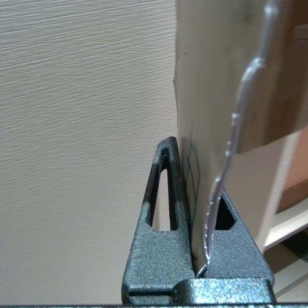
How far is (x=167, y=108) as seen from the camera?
16.7cm

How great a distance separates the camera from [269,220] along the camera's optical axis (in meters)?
0.321

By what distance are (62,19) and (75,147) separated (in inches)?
2.47

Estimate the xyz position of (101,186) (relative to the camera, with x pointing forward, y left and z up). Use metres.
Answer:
(0.173, 0.033, -0.020)

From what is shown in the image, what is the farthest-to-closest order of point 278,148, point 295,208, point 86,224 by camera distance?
point 295,208
point 278,148
point 86,224

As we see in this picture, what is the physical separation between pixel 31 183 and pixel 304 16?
173 millimetres

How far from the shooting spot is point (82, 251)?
0.195 meters

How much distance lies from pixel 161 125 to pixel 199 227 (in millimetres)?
101

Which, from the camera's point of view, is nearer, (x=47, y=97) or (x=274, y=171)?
(x=47, y=97)

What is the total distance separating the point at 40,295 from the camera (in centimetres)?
19.7

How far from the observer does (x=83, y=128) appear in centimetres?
14.8

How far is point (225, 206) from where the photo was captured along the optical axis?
9.4 centimetres

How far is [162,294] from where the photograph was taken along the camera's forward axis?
0.071m

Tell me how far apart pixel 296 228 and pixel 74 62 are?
26.27 inches

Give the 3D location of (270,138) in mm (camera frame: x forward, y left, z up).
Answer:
(195, -81, 11)

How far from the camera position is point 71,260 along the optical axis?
0.195 m

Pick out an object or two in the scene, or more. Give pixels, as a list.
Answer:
- sign (209, 107)

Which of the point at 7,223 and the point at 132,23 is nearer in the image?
the point at 132,23
